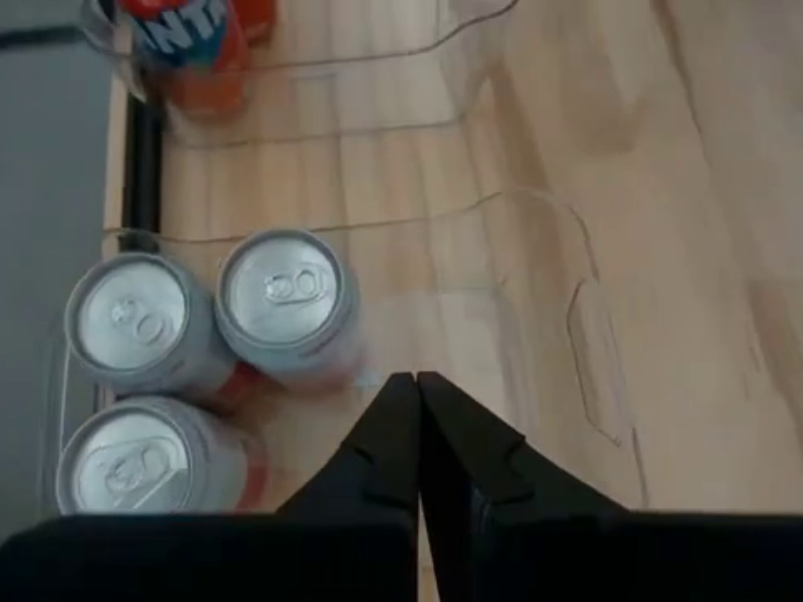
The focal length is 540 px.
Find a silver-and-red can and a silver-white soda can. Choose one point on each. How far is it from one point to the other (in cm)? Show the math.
Silver-and-red can: pixel (141, 325), depth ≈ 22.5 cm
Silver-white soda can: pixel (290, 285), depth ≈ 22.9 cm
Gap in the image plane ≈ 6.4 cm
Depth gap = 22.9 − 22.5 = 0.4 cm
Distance = √(gap in the image plane² + depth gap²) = √(6.4² + 0.4²) = 6.4 cm
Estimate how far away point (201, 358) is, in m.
0.24
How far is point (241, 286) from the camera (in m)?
0.23
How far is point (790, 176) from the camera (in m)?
0.36
